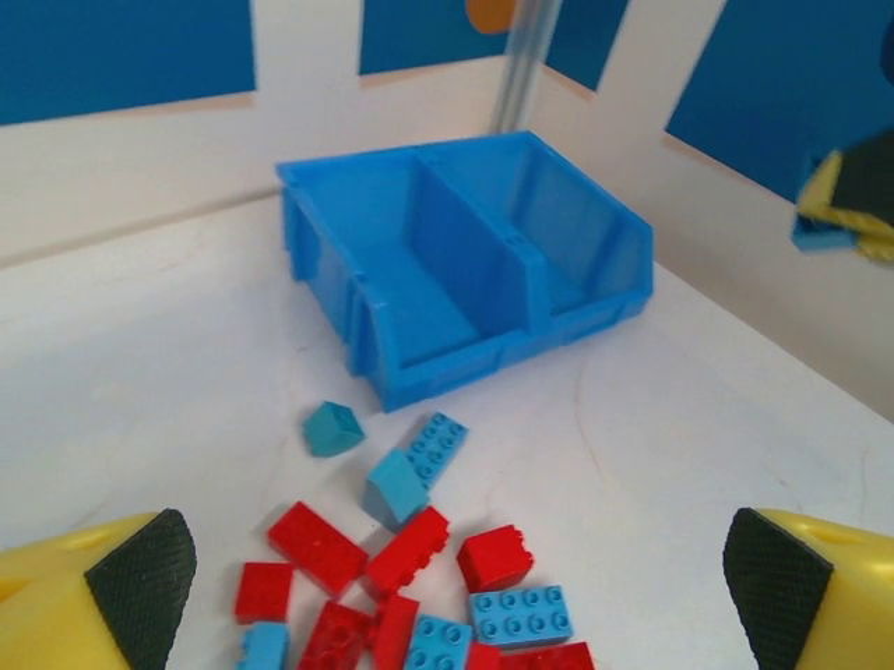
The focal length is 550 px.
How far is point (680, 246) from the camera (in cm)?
72.2
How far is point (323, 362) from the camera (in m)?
0.49
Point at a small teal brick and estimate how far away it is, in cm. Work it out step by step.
Position in the image: (517, 617)
Edge pixels: (472, 623), (568, 613)
Apparent span = √((568 - 472)² + (623 - 613)²) = 97 px
True span ≈ 6.3 cm
Depth = focal length × true span / apparent span = 550 × 6.3 / 97 = 35.7 cm
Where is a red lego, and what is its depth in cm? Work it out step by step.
Position in the image: (302, 536)
Edge pixels: (282, 518), (354, 578)
Apparent span = √((354 - 282)² + (578 - 518)²) = 94 px
True span ≈ 6.2 cm
Depth = focal length × true span / apparent span = 550 × 6.2 / 94 = 36.3 cm
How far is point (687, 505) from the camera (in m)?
0.45
